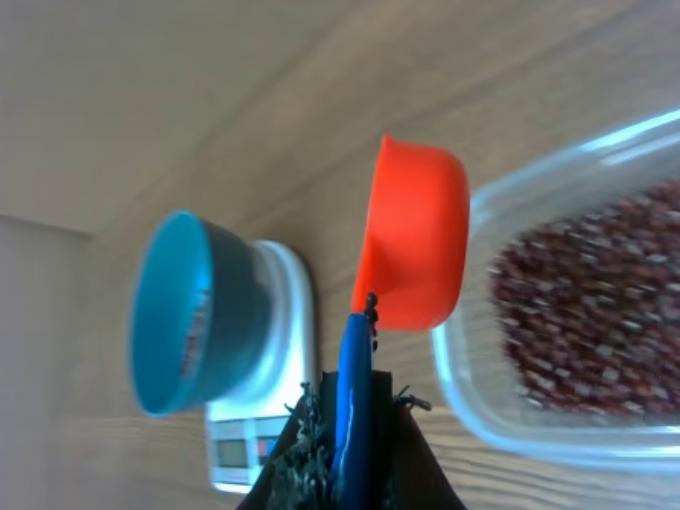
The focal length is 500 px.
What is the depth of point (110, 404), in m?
0.772
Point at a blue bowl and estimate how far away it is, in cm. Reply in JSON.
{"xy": [187, 311], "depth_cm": 48.9}
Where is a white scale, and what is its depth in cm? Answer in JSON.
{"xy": [245, 414], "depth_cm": 43.5}
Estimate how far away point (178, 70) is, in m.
0.565
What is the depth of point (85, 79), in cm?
57.4
